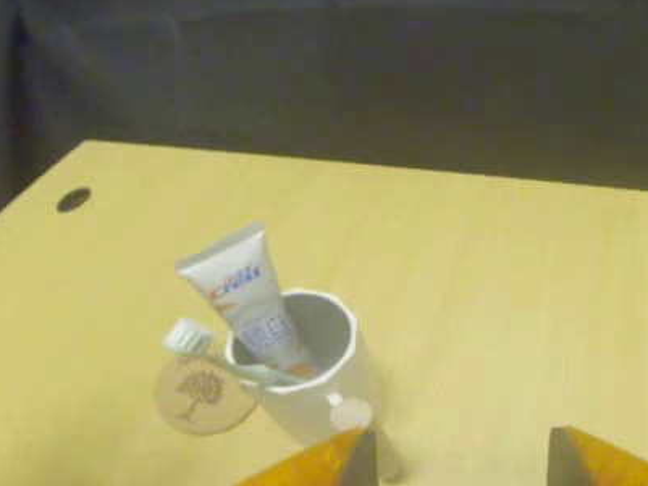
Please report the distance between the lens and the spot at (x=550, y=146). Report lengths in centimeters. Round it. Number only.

51

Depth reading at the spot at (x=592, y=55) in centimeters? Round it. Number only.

43

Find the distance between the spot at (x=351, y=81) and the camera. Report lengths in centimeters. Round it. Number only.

59

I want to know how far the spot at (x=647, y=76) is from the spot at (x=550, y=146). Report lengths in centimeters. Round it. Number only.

14

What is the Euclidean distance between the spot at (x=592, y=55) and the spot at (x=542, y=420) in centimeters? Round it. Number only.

39

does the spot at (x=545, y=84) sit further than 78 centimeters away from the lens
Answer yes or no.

No

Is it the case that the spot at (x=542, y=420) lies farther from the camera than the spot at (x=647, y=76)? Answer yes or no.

No

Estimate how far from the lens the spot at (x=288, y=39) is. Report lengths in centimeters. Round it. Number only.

60

